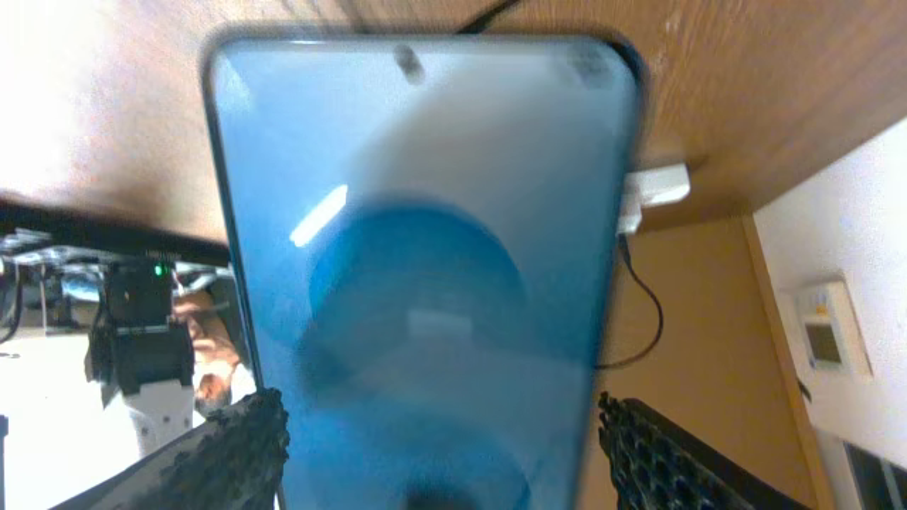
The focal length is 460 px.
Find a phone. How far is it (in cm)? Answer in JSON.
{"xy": [423, 153], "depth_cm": 8.1}
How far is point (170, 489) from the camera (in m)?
0.060
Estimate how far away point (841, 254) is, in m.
0.580
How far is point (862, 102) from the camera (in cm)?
37.9
